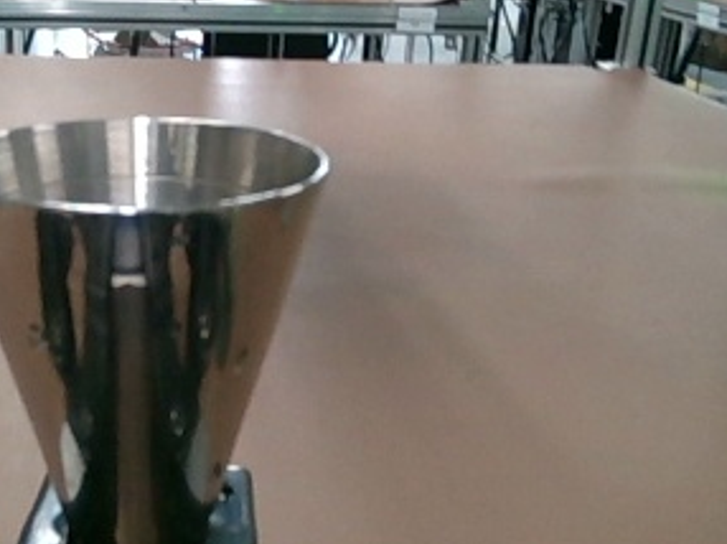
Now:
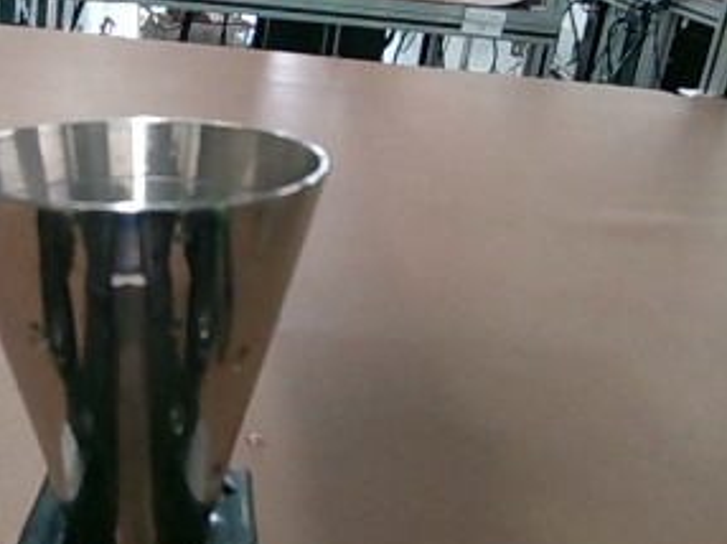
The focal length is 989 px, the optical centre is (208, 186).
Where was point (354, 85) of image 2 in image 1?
[296, 81]
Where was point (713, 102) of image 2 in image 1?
[628, 72]
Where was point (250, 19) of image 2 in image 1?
[195, 36]
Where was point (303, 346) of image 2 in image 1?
hidden
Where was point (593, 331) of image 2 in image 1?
[519, 266]
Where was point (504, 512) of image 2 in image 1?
[443, 408]
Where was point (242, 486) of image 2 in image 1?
on the gripper
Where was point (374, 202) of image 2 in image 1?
hidden
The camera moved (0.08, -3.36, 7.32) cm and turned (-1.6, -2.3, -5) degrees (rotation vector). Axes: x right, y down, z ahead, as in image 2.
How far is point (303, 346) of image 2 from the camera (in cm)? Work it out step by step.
In image 1: hidden, so can't triangulate
Depth ≈ 57.0 cm
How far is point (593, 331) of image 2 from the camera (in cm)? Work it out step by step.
In image 1: (519, 266)
Lens distortion: small
Without the rotation = (519, 266) rotated by (1.6, 2.3, 5) degrees = (555, 268)
Shift in y = 268 − 331 = -63 px
Pixels from centre = 268 − 186 = 82 px
Depth = (focal length × move down − pixels from centre × move ahead) ÷ shift = (989 × (-3.36) − 82 × 7.32) ÷ (-63) = (-3323.04 − 600.24) ÷ (-63) = -3923.28 ÷ (-63) = 62.3 cm
